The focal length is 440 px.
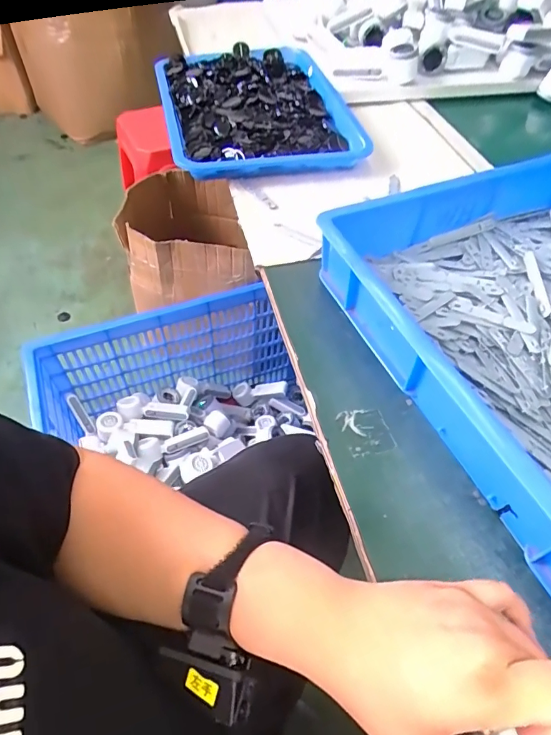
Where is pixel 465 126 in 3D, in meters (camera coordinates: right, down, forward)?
(0.437, -0.554, 1.022)

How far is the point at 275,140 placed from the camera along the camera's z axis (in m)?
0.760

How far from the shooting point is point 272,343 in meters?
1.227

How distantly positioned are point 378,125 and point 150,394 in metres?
0.813

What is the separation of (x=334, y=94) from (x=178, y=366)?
702 millimetres

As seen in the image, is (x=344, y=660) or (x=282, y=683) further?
(x=282, y=683)

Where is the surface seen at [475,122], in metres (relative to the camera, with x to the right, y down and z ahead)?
(0.457, -0.559, 1.014)

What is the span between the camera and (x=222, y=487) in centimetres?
59.7

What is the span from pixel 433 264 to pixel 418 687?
47.3 cm

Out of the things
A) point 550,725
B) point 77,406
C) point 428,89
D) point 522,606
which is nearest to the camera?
point 550,725

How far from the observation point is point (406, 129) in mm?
845

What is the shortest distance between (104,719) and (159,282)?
102.4 centimetres

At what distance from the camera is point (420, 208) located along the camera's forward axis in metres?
0.564

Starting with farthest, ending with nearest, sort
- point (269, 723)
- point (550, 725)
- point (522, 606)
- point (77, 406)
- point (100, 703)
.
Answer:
point (77, 406) → point (269, 723) → point (522, 606) → point (100, 703) → point (550, 725)

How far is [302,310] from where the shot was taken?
0.587m

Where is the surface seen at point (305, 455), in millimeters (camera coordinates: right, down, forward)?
(40, 118, 597)

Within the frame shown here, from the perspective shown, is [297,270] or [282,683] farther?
[282,683]

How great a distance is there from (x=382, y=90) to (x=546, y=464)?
800 mm

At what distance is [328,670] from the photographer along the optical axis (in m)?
0.249

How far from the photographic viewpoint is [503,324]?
50.0 centimetres

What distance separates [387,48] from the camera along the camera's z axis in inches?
34.96

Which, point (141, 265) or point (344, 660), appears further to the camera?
point (141, 265)

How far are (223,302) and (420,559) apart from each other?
0.771 meters
